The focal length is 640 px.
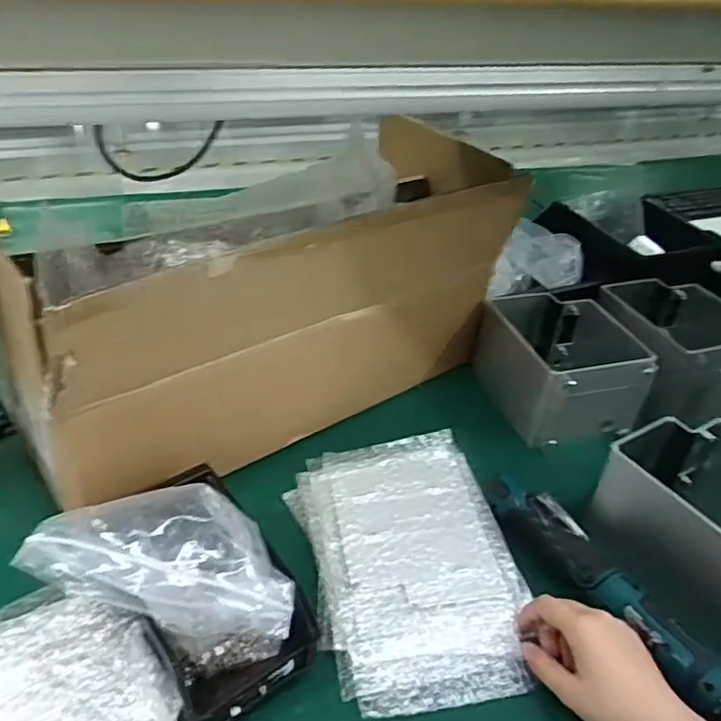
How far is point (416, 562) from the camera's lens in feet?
1.81

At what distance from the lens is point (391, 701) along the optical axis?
0.47 m

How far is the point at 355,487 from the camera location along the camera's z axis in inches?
24.22

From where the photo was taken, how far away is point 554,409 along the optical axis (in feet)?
2.19

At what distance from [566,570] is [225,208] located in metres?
0.45

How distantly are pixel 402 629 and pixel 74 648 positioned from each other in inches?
9.52

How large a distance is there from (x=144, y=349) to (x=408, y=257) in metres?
0.31

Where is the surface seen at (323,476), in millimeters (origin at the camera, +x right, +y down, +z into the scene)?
(-36, 112, 627)

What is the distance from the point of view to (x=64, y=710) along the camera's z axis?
1.428 ft

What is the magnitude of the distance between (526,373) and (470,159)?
23.9 cm

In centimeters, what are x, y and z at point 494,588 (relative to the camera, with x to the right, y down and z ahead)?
(11.0, 18.7, 53.6)

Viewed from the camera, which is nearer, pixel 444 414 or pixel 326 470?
pixel 326 470

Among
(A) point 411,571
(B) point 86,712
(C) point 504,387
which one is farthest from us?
(C) point 504,387

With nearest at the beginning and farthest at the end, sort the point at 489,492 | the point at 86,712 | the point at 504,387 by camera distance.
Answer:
the point at 86,712 < the point at 489,492 < the point at 504,387

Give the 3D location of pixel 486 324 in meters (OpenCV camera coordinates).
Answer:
(0.148, -0.043, 0.756)

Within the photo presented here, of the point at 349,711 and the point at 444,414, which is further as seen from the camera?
the point at 444,414

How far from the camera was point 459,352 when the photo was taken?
2.594 feet

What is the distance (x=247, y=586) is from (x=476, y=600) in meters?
0.21

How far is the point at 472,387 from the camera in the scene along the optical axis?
0.80 metres

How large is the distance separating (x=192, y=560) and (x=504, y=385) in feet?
1.45

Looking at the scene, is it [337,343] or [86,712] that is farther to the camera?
[337,343]

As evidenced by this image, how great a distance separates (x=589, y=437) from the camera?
68.0 centimetres

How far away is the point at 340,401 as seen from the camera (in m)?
0.67
